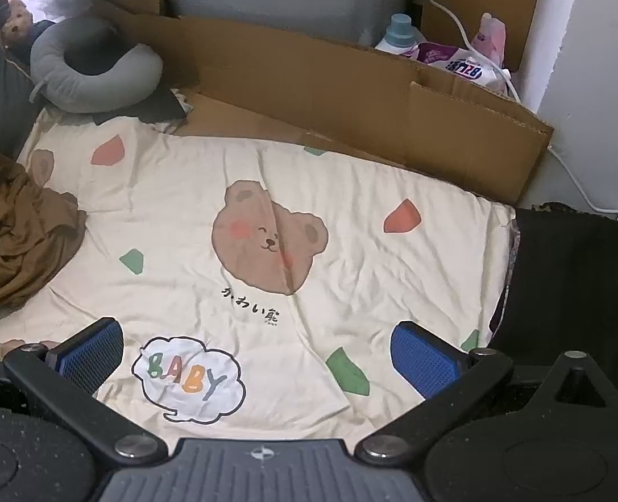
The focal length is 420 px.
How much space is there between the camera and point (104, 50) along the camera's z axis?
2.584ft

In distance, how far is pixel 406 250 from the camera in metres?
0.667

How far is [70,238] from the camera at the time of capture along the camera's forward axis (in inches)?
26.01

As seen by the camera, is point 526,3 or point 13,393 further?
point 526,3

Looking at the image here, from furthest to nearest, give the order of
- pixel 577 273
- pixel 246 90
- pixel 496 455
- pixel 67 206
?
pixel 246 90 → pixel 67 206 → pixel 577 273 → pixel 496 455

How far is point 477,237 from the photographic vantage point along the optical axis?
658 mm

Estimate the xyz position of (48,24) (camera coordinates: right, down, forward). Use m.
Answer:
(-0.590, -0.515, 0.729)

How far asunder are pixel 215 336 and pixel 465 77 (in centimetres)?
56.4

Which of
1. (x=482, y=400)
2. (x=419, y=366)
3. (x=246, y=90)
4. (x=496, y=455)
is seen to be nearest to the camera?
(x=496, y=455)

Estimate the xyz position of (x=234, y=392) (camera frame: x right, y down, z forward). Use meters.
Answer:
(-0.097, 0.193, 0.546)

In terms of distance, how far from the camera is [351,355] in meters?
0.580

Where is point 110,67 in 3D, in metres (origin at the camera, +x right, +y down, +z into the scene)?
(-0.422, -0.390, 0.771)

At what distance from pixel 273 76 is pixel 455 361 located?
0.774m

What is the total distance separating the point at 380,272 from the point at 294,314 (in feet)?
0.484

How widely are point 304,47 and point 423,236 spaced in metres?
0.386

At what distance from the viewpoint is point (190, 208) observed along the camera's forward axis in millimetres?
713

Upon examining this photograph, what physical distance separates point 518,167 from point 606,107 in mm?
183

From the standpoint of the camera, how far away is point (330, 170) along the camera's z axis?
0.759 meters

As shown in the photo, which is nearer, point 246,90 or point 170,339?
point 170,339

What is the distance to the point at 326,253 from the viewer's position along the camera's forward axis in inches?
26.40

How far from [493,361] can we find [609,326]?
56.9cm

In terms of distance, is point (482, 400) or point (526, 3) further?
point (526, 3)

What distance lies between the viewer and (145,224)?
696mm
